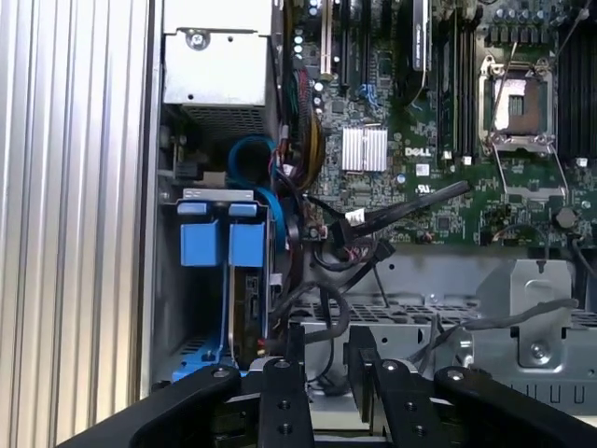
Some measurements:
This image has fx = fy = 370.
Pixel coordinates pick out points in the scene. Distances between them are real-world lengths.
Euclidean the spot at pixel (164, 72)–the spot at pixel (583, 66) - 15.7 inches
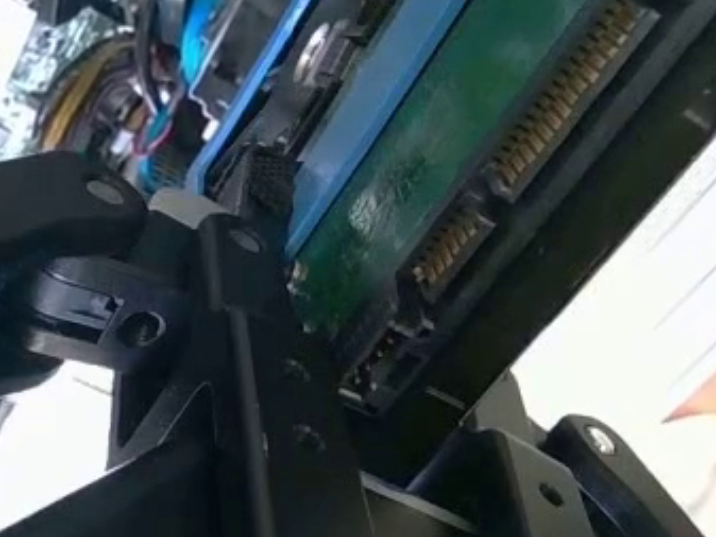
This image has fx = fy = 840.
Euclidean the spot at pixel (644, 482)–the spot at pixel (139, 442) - 2.6 inches
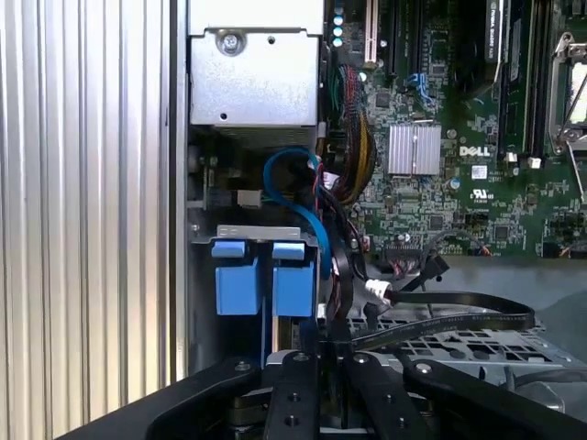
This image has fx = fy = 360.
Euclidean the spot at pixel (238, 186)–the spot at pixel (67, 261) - 8.8 inches
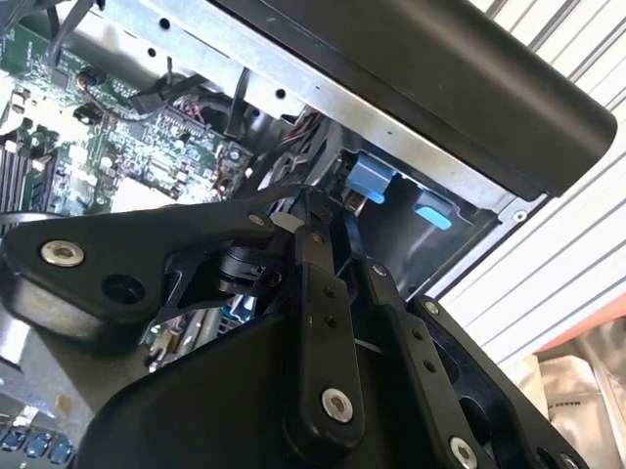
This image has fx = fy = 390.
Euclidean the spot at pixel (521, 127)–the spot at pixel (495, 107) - 0.5 inches
